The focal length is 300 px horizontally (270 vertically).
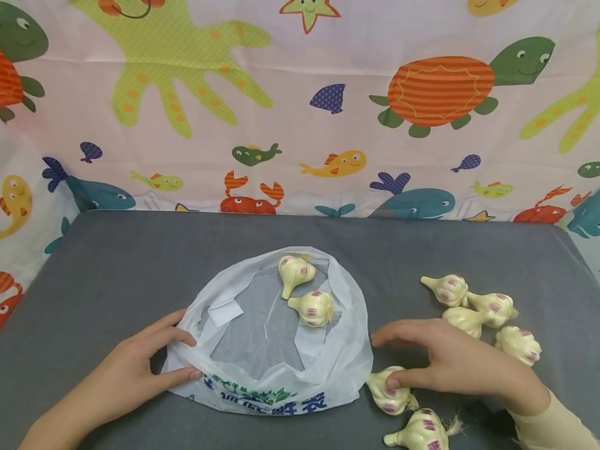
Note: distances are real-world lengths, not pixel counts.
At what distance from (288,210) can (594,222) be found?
2.157 feet

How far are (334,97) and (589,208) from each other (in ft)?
2.097

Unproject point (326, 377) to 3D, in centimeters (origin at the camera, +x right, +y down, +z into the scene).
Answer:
(3.6, 22.5, 40.1)

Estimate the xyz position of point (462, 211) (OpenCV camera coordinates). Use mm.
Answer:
(342, -31, 606)

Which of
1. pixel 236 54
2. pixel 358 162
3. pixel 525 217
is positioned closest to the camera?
pixel 236 54

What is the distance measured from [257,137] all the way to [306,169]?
9.9 centimetres

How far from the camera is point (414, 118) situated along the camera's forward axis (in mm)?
439

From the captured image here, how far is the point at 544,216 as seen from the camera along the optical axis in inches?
23.80

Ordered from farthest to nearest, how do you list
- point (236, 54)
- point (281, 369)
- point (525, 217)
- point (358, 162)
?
point (525, 217) → point (358, 162) → point (281, 369) → point (236, 54)

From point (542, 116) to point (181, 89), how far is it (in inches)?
20.74

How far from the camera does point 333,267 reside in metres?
0.530

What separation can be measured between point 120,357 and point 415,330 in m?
0.352

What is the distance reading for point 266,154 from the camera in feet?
1.688

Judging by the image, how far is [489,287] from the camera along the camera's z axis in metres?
0.517

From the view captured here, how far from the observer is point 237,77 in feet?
1.355

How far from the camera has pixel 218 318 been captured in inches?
19.50

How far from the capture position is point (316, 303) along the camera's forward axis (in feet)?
1.483

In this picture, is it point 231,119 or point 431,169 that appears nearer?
point 231,119

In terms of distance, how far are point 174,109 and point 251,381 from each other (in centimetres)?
43.9

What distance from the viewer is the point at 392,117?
443 millimetres

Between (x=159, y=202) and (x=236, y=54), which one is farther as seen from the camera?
(x=159, y=202)

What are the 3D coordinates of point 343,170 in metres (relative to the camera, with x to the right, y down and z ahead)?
(0.077, -0.106, 0.528)

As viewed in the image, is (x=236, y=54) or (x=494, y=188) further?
(x=494, y=188)
